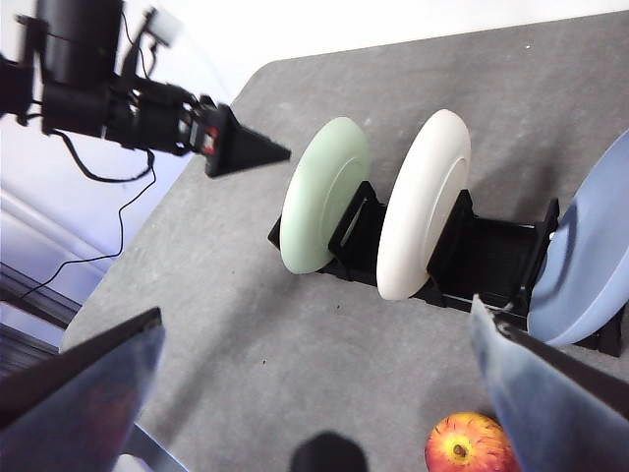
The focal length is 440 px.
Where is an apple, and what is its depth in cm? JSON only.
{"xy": [466, 442], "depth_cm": 35.5}
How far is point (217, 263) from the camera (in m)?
0.74
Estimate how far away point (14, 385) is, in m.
0.08
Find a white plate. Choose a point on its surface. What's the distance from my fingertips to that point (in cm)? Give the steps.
Where the fingertips would meet: at (321, 320), depth ≈ 13.4 cm
White plate: at (430, 181), depth ≈ 37.5 cm
Forward = object depth − fingertip depth = 37.5 − 13.4 = 24.1 cm
Right of the fingertips ≈ 9.2 cm
Down from the fingertips ≈ -7.1 cm
Total distance = √(forward² + right² + down²) = √(24.1² + 9.2² + (-7.1)²) = 26.8 cm
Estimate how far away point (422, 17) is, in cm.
78.5
